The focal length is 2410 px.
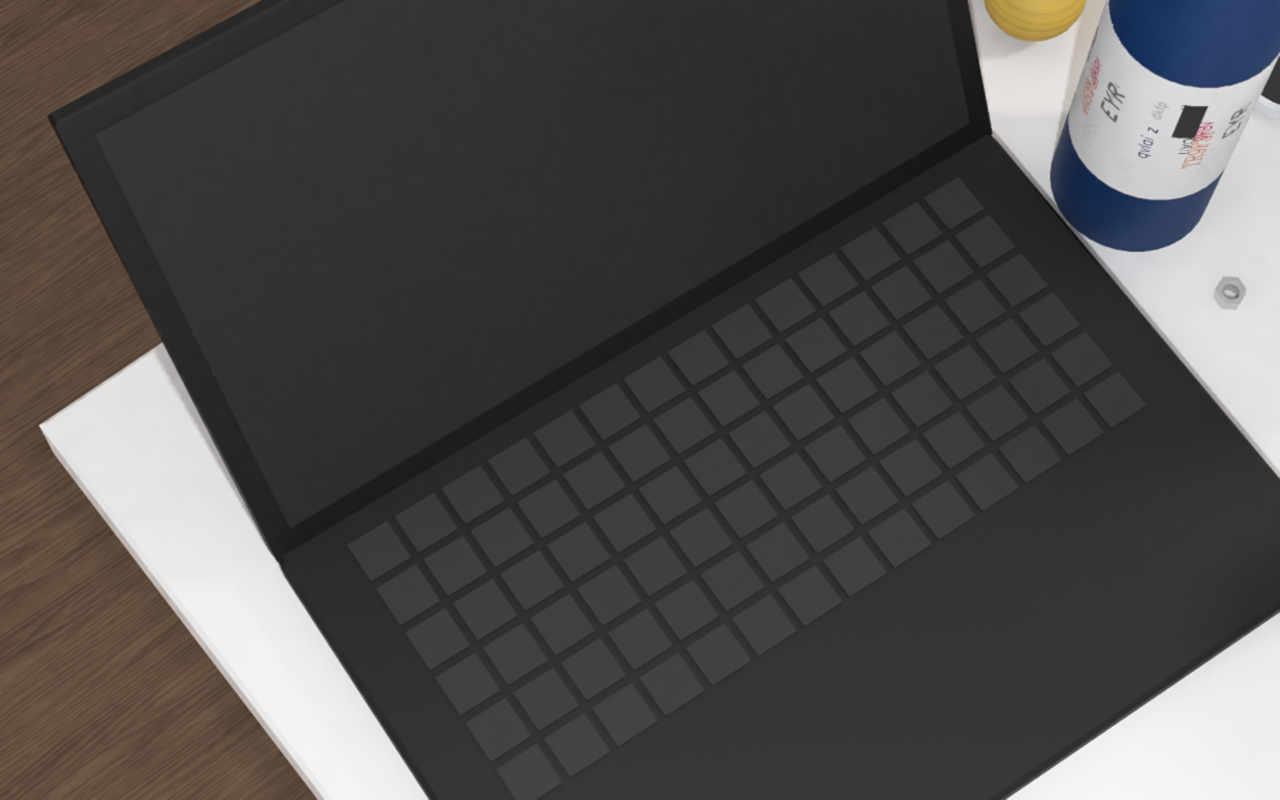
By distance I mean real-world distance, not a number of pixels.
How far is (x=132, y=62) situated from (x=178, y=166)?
3.368 ft

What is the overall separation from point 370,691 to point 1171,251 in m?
0.34

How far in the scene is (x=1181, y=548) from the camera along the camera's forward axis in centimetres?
83.4

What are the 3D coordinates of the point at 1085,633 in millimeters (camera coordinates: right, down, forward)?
(152, 79, 820)

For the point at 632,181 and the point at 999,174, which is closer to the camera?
the point at 632,181

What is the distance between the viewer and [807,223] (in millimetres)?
876

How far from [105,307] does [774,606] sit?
923 millimetres

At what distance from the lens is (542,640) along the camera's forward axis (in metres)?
0.82

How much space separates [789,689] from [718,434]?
0.315 feet

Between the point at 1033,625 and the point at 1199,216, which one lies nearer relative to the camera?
the point at 1033,625

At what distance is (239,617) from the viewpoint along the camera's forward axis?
0.83 metres

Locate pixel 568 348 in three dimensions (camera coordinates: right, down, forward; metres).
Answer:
(-0.025, -0.018, 0.846)

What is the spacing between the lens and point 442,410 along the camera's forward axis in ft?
2.73

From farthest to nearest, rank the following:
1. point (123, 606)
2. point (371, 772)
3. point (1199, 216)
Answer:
point (123, 606), point (1199, 216), point (371, 772)

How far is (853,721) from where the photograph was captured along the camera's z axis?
80.6cm

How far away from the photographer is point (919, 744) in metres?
0.80

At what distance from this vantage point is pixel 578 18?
30.66 inches

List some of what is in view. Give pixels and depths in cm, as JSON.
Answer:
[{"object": "nut", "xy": [1232, 288], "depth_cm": 88.6}]
